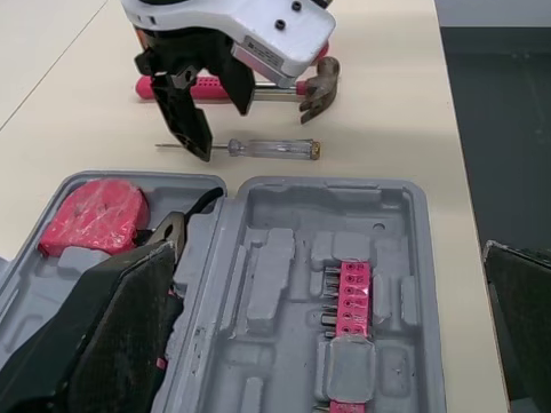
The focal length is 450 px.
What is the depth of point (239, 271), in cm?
25.5
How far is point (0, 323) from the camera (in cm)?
24.8
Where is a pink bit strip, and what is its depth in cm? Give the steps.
Pixel: (353, 301)
Edges: (339, 298), (369, 300)
Size in pixels = √((369 - 339)² + (300 - 298)²) = 30 px
Physical size ≈ 1.5 cm
Distance = focal length × physical size / size in pixels = 450 × 1.5 / 30 = 22.5 cm
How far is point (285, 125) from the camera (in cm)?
35.7
